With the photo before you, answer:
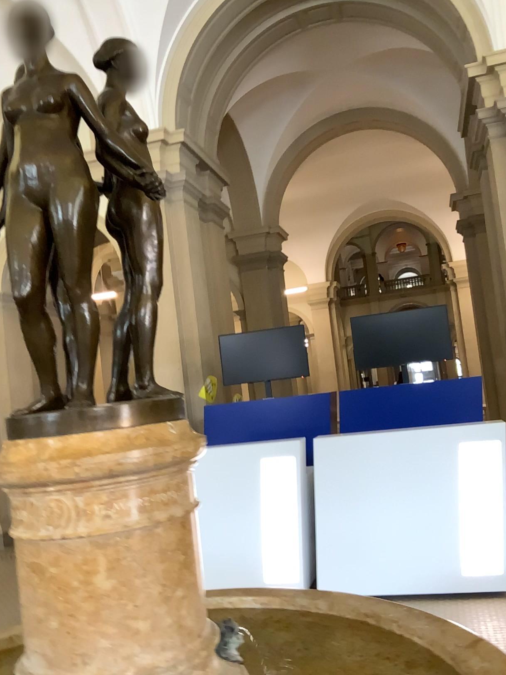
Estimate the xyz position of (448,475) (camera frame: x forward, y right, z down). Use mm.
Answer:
(4525, 1342, 945)

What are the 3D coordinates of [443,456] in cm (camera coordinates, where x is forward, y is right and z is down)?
(454, 130, 82)

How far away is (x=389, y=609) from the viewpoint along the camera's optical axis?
2.13m

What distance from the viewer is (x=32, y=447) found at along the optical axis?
4.84 ft

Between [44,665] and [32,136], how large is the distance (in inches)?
47.2

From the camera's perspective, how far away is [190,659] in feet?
5.06

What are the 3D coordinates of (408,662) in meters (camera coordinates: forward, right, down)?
(1.89, 0.45, 0.94)

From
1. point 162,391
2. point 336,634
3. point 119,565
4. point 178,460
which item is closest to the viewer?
point 119,565

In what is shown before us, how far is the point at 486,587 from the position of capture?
4.46 metres

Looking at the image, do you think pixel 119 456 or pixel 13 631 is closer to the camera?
pixel 119 456

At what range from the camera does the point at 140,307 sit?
5.67 feet

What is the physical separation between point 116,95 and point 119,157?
0.20 metres

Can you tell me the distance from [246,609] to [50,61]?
1.89 meters

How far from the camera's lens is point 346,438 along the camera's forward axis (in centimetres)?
471

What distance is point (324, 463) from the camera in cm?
473

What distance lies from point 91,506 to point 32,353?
0.39 metres

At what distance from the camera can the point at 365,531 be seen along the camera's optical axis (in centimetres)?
466

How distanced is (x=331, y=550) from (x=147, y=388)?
3.41 m

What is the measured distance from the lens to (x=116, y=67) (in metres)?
1.80

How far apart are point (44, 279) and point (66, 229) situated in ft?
0.41

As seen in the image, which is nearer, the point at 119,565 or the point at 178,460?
the point at 119,565

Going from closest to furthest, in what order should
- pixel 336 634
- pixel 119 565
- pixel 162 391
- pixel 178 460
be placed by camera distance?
pixel 119 565 < pixel 178 460 < pixel 162 391 < pixel 336 634
